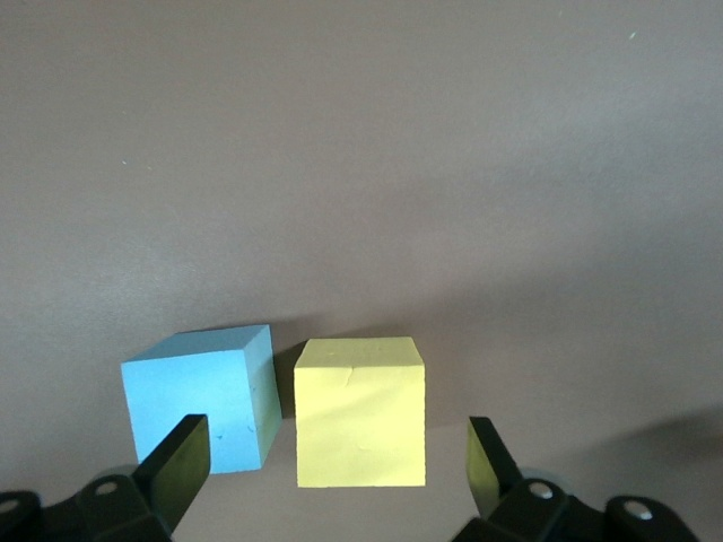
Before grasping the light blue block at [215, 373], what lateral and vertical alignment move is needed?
0.060 m to the left and 0.013 m up.
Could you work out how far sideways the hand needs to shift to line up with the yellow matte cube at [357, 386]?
0.007 m to the right.
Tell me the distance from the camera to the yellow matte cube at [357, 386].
0.204 m.
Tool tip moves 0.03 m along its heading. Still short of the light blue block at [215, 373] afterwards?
Yes.
